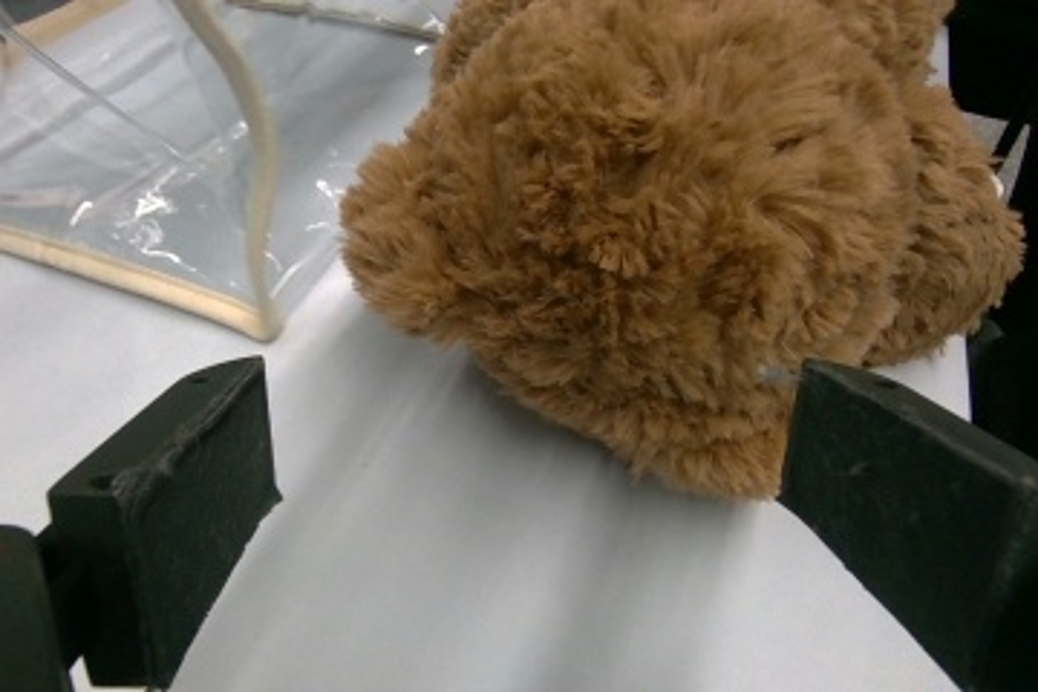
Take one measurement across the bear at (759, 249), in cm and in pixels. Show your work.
True span ≈ 20.8 cm
Endpoints: (344, 249), (1022, 249)
Apparent span = 1022 − 344 = 678 px
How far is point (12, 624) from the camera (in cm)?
5.1
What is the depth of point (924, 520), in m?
0.07
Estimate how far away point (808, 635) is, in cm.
17.3
